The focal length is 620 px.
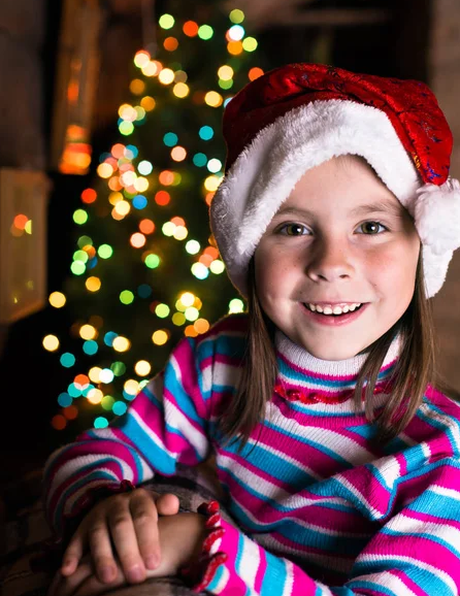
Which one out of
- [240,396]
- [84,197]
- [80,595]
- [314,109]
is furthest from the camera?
[84,197]

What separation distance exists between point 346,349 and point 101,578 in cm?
48

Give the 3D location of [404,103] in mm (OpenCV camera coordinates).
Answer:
(262, -291, 936)

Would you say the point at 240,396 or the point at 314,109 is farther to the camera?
the point at 240,396

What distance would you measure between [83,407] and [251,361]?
1.64 meters

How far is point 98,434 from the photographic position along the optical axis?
112 centimetres

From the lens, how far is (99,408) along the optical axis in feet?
8.28

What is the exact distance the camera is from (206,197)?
7.74 feet

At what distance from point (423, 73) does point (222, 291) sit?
4.72ft

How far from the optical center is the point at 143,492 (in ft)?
2.66

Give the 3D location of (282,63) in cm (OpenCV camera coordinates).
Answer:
(36, -160, 428)

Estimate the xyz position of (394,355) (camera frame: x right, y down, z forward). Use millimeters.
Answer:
(269, 94, 1020)

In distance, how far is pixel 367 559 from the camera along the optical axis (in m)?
0.81

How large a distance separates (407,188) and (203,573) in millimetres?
602

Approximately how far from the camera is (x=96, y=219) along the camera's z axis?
242 cm

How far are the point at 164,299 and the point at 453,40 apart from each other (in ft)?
5.17

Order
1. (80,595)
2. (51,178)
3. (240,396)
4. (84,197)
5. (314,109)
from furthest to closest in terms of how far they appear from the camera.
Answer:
(51,178) > (84,197) > (240,396) > (314,109) > (80,595)

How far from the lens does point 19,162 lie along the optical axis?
105 inches

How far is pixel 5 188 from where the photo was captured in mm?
2222

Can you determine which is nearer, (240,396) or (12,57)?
(240,396)

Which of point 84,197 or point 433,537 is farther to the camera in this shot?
point 84,197

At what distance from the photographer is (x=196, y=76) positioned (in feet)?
8.07

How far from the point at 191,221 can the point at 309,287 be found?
1.47 meters
